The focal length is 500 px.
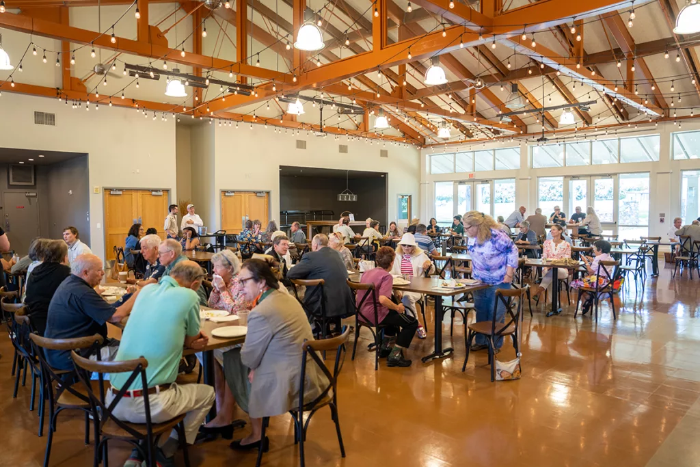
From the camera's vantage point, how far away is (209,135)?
530 inches

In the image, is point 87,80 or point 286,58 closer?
point 87,80

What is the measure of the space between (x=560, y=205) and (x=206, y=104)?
37.0 feet

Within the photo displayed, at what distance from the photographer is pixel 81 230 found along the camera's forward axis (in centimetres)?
1195

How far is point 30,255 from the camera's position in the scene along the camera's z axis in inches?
162

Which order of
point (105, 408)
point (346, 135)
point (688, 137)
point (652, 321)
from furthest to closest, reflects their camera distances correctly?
point (346, 135)
point (688, 137)
point (652, 321)
point (105, 408)

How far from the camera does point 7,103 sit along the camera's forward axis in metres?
10.2

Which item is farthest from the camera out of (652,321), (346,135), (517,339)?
(346,135)

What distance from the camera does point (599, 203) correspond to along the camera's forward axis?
602 inches

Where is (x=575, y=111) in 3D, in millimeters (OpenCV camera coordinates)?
(6752, -3637, 14797)

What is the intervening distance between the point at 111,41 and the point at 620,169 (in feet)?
45.1

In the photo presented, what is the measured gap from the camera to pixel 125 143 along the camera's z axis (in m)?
11.9

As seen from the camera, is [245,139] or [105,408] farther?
[245,139]

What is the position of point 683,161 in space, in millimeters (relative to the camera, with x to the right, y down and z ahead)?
(9150, -1990, 13594)

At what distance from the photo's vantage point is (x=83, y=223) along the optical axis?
11727 millimetres

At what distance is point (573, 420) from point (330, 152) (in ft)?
44.2

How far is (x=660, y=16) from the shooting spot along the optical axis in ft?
32.6

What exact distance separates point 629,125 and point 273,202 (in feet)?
34.6

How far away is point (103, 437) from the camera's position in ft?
8.69

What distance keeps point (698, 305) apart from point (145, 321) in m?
7.90

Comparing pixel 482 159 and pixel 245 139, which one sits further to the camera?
pixel 482 159

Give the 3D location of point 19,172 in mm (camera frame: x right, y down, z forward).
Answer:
(-8856, -1630, 13266)

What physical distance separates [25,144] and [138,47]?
183 inches
